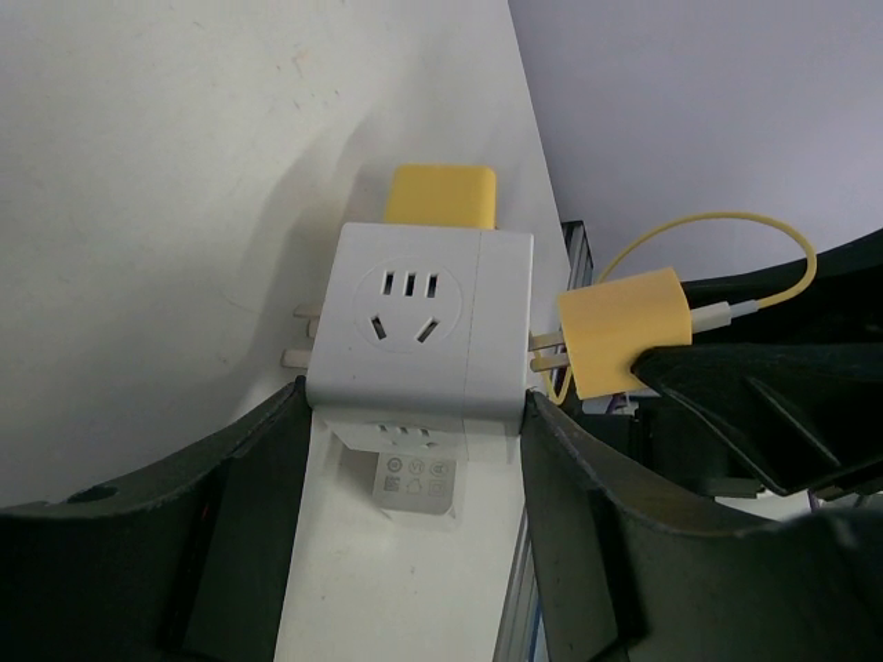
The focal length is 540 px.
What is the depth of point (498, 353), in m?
0.143
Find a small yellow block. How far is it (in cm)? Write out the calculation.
Position in the image: (614, 320)
Endpoints: (567, 348), (689, 319)
Size in pixels = √((689 − 567)² + (348 − 319)²) = 125 px
Real size ≈ 4.1 cm
Depth = focal length × real size / size in pixels = 540 × 4.1 / 125 = 17.7 cm
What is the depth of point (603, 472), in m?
0.088
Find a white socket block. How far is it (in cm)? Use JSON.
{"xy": [418, 373], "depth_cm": 14.2}
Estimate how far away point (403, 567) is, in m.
0.245
